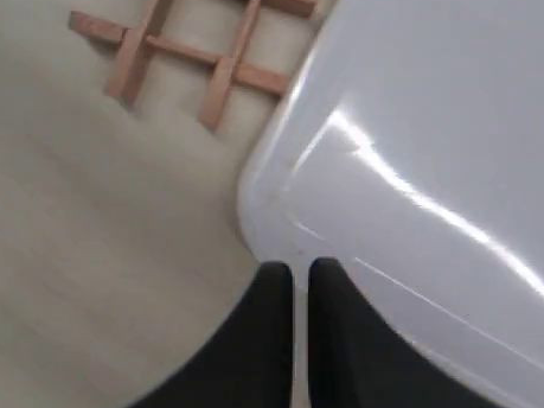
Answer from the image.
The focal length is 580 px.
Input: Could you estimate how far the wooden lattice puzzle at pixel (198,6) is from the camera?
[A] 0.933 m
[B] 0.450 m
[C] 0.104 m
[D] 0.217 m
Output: [D]
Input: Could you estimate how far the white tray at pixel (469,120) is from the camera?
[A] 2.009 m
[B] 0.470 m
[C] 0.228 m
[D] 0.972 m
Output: [C]
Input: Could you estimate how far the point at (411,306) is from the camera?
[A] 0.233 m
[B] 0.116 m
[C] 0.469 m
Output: [A]
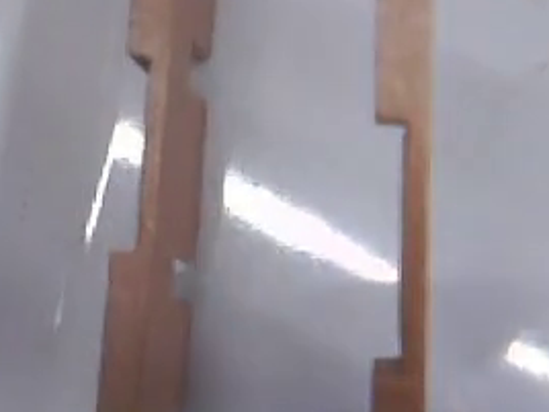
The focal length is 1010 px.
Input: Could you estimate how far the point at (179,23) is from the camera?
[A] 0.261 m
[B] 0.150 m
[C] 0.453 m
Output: [B]
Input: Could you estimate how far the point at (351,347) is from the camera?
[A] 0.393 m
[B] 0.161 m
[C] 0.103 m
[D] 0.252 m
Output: [B]
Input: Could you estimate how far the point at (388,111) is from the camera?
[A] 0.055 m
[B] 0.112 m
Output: [B]
